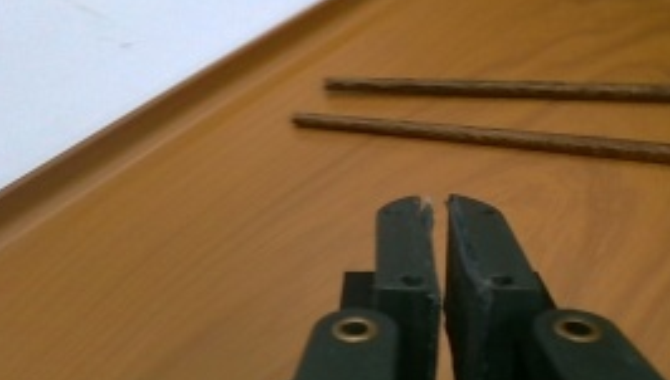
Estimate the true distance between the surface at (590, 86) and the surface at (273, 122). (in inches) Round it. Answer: That's roughly 5 in.
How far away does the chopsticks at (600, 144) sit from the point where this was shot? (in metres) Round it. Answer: Around 0.19 m.
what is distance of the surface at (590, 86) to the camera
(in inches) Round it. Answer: Its depth is about 8 in.
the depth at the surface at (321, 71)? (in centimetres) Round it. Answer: About 23 cm from the camera.
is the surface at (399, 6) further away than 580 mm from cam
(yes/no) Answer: No
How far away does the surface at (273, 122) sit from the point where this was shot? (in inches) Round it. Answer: About 9 in from the camera.
